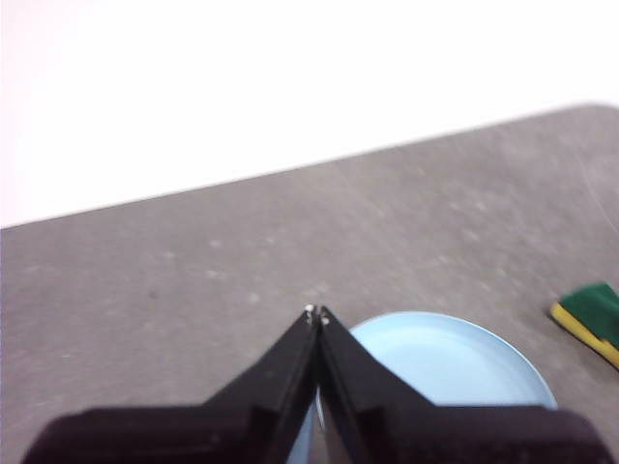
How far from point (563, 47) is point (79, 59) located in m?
0.941

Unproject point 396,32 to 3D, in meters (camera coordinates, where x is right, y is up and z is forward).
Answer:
(0.142, 0.360, 0.792)

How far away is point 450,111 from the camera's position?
0.922 m

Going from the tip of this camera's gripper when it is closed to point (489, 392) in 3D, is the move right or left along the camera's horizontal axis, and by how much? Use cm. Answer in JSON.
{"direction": "right", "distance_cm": 15.9}

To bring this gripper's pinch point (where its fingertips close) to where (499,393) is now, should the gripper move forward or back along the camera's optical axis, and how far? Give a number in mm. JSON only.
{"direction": "forward", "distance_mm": 271}

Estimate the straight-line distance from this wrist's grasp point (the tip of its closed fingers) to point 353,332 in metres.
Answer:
0.325

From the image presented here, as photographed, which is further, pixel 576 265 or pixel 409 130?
pixel 409 130

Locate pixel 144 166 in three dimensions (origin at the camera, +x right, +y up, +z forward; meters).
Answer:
(-0.288, 0.110, 0.736)

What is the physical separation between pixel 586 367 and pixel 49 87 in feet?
2.480

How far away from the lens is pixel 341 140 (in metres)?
0.856

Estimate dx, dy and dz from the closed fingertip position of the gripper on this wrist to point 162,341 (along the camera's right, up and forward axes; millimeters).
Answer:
(-169, -92, 348)

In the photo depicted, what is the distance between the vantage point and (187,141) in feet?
2.439

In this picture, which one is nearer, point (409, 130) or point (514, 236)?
point (514, 236)

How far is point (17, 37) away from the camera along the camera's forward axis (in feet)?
1.921

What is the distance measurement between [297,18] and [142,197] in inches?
15.60

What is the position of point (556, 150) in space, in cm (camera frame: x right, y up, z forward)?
(46.4, 16.0, 85.5)

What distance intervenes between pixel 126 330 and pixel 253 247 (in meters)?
0.200

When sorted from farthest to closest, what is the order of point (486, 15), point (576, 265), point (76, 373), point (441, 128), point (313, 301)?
point (441, 128) > point (486, 15) > point (576, 265) > point (313, 301) > point (76, 373)

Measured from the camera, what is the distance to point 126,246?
64.3 cm

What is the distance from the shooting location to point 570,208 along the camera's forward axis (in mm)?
680

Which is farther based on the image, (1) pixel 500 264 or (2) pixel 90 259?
(2) pixel 90 259

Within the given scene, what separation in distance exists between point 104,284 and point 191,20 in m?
0.402

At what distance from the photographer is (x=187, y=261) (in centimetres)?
60.6

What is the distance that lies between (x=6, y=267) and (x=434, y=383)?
586 mm

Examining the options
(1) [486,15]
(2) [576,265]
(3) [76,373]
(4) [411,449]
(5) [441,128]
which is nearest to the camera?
(4) [411,449]

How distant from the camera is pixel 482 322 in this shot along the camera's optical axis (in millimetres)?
488

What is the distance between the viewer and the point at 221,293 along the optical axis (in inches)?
21.46
